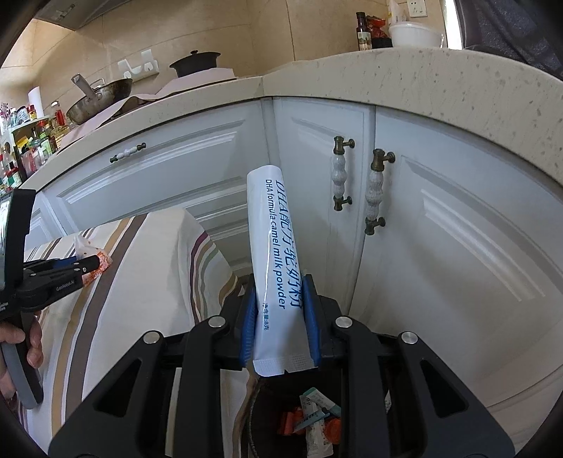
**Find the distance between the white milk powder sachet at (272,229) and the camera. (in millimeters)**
About 122 mm.

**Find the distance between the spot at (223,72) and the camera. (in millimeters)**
About 565 mm.

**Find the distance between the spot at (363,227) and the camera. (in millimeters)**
About 323 mm.

